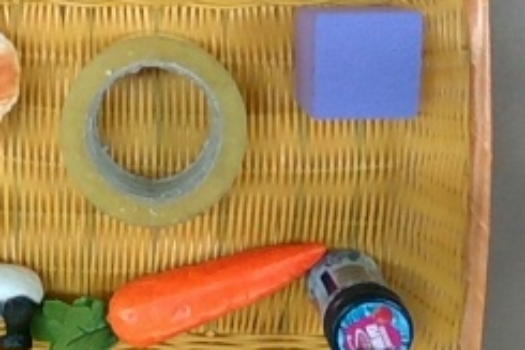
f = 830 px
Swinging the camera to the right, is the tray at (397,192) lost from view later or earlier than the middle of the current shot?
Later
Taking horizontal pixel position as a number rising toward the right, does the purple cube at (358,54) score higher than the tape?
Yes
Reading the image from its top edge downward, does the tape come after the purple cube at (358,54)?
Yes
If you extend the line from the purple cube at (358,54) through the tape beyond the tape, does it keep heading right or left horizontally?
Left
Sweeping a ruler's edge bottom-to-top across the picture, which object does it meet first, the tape or the purple cube at (358,54)?
The tape
